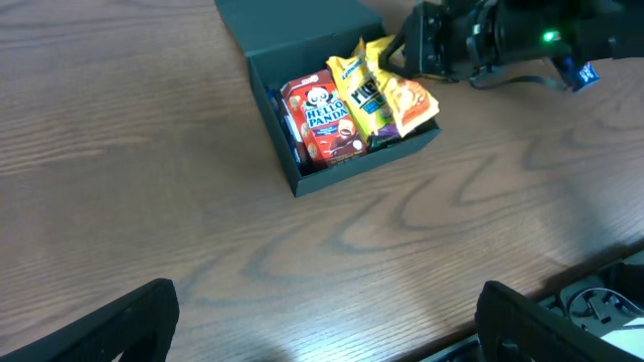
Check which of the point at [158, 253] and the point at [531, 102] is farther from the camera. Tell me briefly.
The point at [531, 102] is farther.
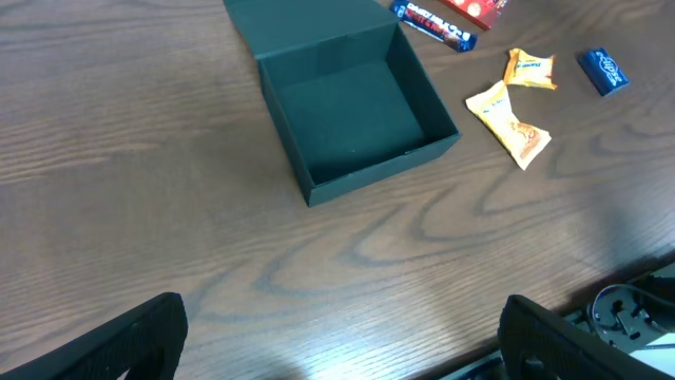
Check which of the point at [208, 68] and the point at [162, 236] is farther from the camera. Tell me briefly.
The point at [208, 68] is farther.
